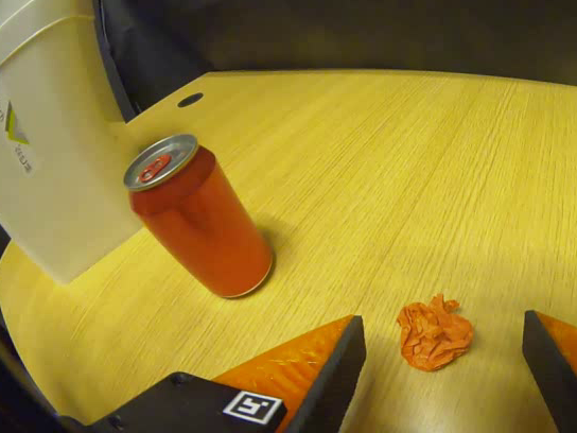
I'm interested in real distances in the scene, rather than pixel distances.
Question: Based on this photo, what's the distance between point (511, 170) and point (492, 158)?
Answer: Somewhere around 2.4 centimetres.

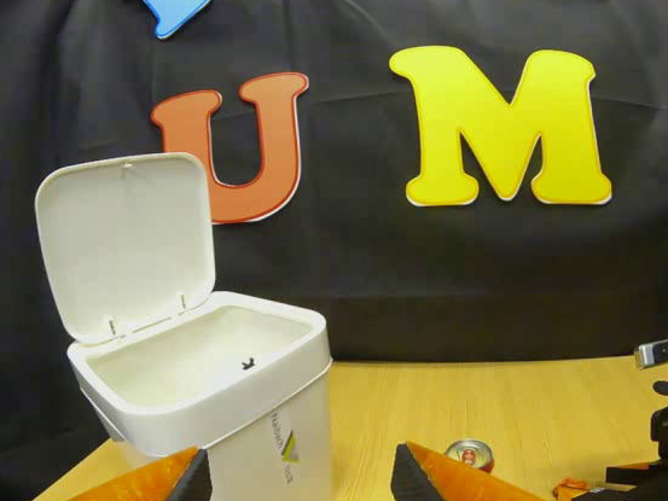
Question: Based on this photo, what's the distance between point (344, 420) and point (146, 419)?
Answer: Somewhere around 40.6 centimetres.

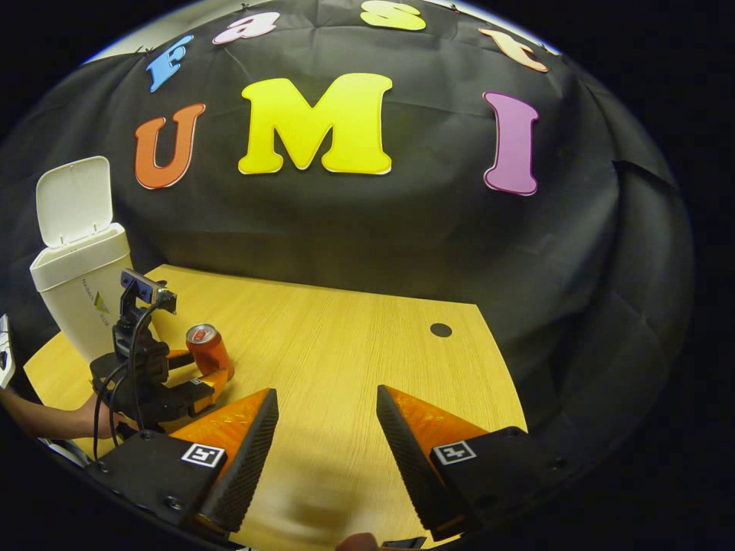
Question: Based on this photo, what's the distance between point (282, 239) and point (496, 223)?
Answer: Somewhere around 52.4 centimetres.

